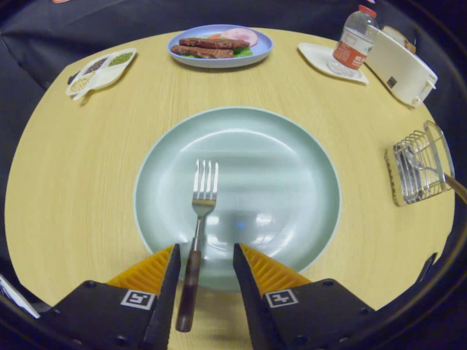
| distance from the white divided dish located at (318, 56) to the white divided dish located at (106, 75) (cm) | 46 |
